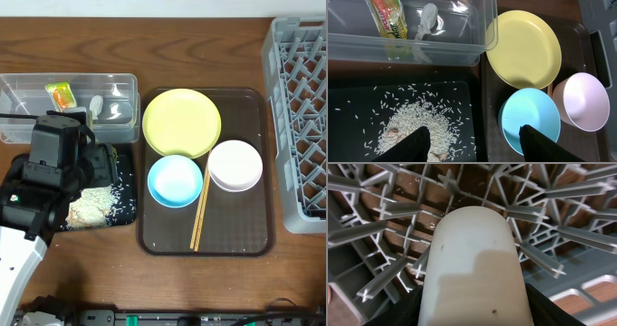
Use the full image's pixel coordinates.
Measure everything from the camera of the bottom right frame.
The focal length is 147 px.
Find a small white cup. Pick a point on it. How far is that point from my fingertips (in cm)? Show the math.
Where the fingertips would meet: at (470, 298), depth ~ 9.5 cm
Small white cup: at (474, 267), depth ~ 7.4 cm
Ahead = object depth - fingertip depth = 7.4 - 9.5 = -2.1 cm
Right of the fingertips ~ 0.2 cm
Down from the fingertips ~ -2.3 cm
Total distance = sqrt(ahead**2 + right**2 + down**2) = sqrt((-2.1)**2 + 0.2**2 + (-2.3)**2) = 3.1 cm
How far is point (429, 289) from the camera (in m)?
0.07
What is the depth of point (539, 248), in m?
0.21
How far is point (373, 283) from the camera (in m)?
0.13
